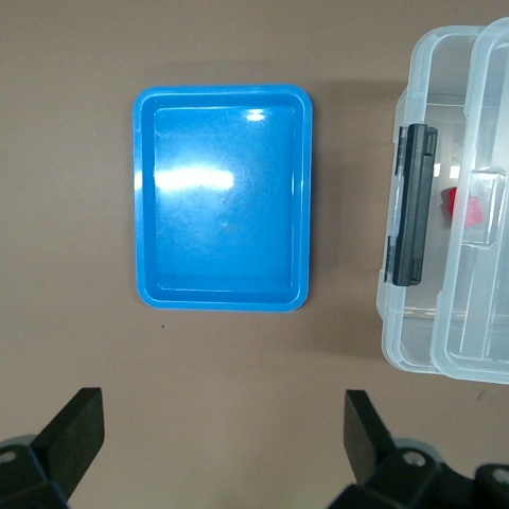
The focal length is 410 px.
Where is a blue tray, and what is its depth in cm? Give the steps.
Pixel: (223, 153)
Edge pixels: (223, 86), (223, 309)
Span in the image = 309 - 86 = 223 px
Physical span ≈ 33.1 cm
Distance = focal length · physical span / span in the image = 410 · 33.1 / 223 = 60.9 cm
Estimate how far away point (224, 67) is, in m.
0.615
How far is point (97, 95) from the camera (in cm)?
63.5
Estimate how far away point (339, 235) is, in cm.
63.4
